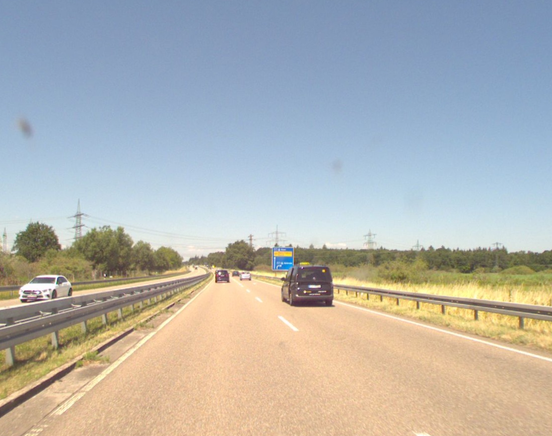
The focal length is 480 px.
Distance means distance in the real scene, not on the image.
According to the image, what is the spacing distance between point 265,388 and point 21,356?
426 cm

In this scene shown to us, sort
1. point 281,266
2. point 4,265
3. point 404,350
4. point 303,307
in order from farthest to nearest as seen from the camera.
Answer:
point 281,266 → point 4,265 → point 303,307 → point 404,350

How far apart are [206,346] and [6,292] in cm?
2744

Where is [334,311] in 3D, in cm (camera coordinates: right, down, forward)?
(199, 334, 1752)

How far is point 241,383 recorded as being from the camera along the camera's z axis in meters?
6.28

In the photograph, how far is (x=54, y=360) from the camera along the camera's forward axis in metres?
6.97

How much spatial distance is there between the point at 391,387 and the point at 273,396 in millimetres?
1596

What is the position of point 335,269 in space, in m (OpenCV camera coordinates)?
(2.29, 2.07, 19.96)

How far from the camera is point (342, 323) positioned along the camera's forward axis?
44.0 feet

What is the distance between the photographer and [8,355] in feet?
22.9

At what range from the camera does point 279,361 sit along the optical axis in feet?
25.9

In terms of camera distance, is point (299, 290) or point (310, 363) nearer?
point (310, 363)

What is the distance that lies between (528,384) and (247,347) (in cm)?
470

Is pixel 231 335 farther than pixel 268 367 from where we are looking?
Yes

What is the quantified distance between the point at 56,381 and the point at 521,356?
7.60m

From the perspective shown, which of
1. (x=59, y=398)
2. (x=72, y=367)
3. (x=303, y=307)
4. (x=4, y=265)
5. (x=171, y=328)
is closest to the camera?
(x=59, y=398)

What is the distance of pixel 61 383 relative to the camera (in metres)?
6.18

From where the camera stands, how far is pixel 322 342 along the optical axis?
1002cm

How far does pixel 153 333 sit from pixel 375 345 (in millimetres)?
5190

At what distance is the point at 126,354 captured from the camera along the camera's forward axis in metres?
8.32

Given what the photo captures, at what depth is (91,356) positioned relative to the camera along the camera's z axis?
25.3ft

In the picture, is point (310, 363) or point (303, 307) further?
point (303, 307)

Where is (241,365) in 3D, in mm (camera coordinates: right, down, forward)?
(-596, 2315, 7450)
